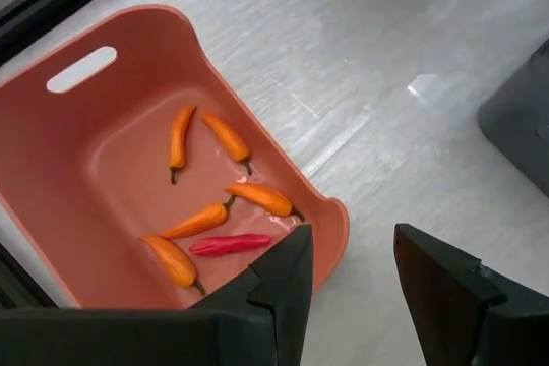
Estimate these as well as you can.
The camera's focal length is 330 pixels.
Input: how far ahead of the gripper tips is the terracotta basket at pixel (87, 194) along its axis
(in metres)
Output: Around 0.133 metres
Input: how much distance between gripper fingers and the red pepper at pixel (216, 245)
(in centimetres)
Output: Around 16.5 centimetres
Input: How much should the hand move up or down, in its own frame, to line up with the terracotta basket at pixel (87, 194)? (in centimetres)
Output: Down by 3.4 centimetres
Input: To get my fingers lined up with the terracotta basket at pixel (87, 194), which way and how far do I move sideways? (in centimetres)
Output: Left by 18.7 centimetres
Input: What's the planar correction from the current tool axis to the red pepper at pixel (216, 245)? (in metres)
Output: Left by 0.090 metres, then down by 0.070 metres
